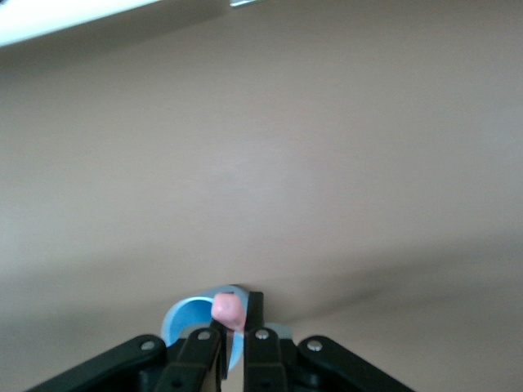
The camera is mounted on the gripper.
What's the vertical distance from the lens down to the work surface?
About 40.2 cm
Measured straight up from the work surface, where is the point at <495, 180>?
About 0.0 cm
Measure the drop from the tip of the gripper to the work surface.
About 24.1 cm
